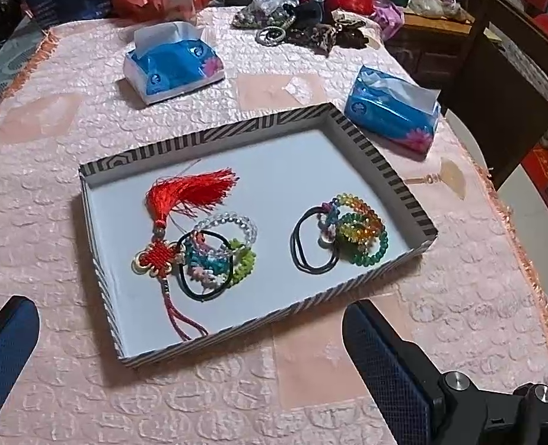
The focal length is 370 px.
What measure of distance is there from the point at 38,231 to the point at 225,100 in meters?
0.316

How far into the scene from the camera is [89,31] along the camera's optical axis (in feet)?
2.016

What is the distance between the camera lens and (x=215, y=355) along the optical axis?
30.0 centimetres

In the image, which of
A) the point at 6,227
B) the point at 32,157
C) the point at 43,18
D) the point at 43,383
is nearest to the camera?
the point at 43,383

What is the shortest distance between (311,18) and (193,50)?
273mm

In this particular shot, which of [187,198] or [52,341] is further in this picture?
[187,198]

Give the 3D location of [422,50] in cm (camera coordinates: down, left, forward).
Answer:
(-95.0, -90.9, 182.9)

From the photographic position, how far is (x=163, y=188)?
383 mm

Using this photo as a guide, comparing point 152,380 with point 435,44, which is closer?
point 152,380

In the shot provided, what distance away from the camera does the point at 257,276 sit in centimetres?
34.9

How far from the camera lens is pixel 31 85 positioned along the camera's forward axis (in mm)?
497

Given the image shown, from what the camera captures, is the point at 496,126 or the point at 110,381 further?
the point at 496,126

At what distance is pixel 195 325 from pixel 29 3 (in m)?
0.807

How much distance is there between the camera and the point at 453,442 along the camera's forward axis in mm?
61

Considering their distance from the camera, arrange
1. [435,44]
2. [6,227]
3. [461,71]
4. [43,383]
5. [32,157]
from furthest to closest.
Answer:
[435,44] → [461,71] → [32,157] → [6,227] → [43,383]

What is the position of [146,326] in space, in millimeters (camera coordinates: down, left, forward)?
(94, 111, 304)

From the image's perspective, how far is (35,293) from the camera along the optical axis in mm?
300

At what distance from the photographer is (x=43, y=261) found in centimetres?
32.3

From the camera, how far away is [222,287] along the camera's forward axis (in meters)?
0.330

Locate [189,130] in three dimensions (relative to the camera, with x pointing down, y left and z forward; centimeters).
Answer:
(-12.1, 10.9, 46.1)

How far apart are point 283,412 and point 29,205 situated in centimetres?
35.7

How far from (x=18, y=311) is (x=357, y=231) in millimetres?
333

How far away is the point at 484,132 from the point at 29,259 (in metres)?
1.047
